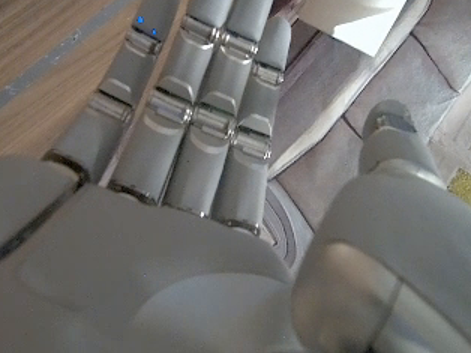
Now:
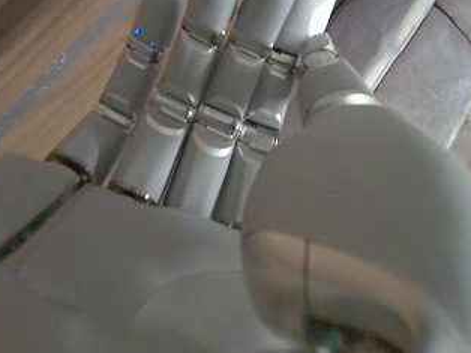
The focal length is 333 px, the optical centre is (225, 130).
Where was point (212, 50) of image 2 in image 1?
moved
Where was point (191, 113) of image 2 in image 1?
moved
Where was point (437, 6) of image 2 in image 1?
[413, 35]
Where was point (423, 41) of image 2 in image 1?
[398, 65]
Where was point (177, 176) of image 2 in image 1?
moved
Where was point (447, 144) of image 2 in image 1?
hidden
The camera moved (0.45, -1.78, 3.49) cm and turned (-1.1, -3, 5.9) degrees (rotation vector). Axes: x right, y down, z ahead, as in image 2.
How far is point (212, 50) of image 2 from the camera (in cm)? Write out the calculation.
Same point in image 1: it moved, so can't triangulate
Depth by eye ~ 11.7 cm
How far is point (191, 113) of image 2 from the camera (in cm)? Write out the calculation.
Same point in image 1: it moved, so can't triangulate
Depth by eye ~ 11.4 cm
